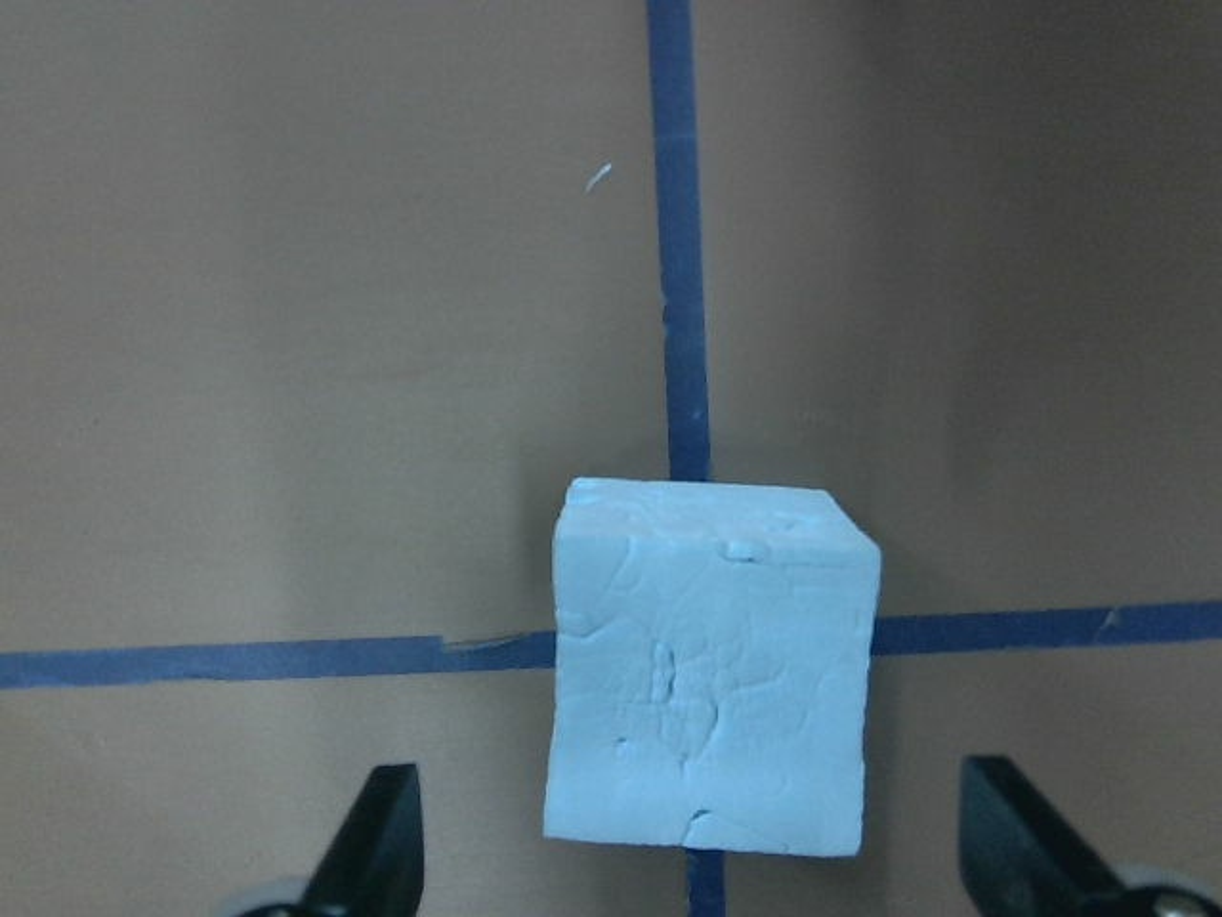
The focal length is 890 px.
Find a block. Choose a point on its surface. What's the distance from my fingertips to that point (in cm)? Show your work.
Where the fingertips would meet: at (684, 779), depth ≈ 16.0 cm
Block: at (715, 602), depth ≈ 15.8 cm
Ahead = object depth − fingertip depth = 15.8 − 16.0 = -0.2 cm
Right of the fingertips ≈ 0.5 cm
Down from the fingertips ≈ -3.2 cm
Total distance = √(ahead² + right² + down²) = √((-0.2)² + 0.5² + (-3.2)²) = 3.2 cm
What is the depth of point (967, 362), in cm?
20.7
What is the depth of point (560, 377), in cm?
21.1
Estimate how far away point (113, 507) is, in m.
0.22
